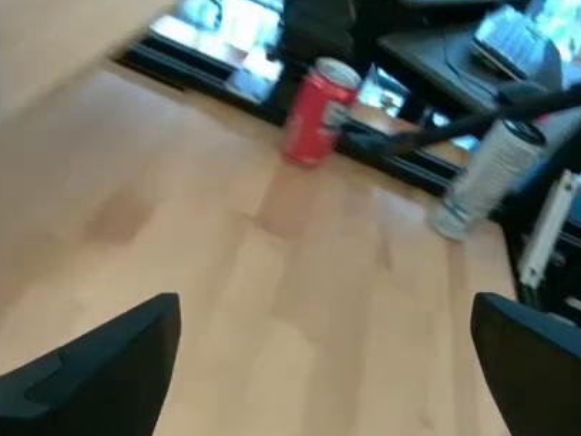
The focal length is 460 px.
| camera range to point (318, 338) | 16.4 inches |
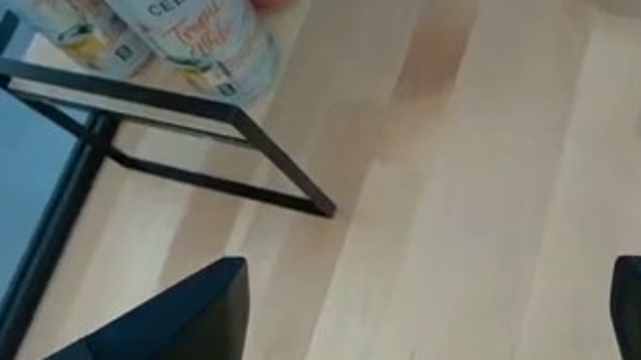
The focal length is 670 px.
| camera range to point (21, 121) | 72.1 inches |
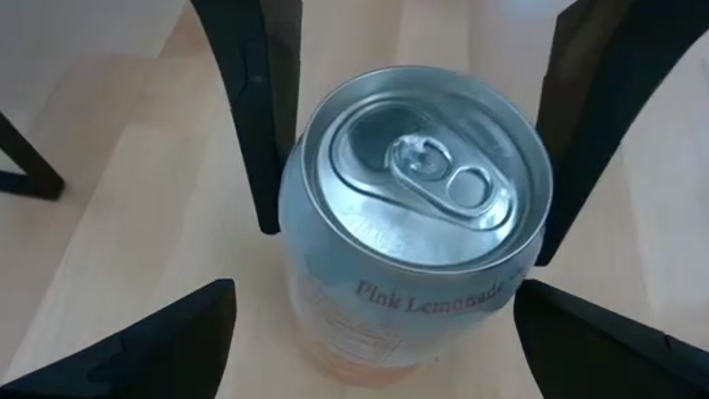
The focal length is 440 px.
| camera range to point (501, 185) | 4.0 inches |
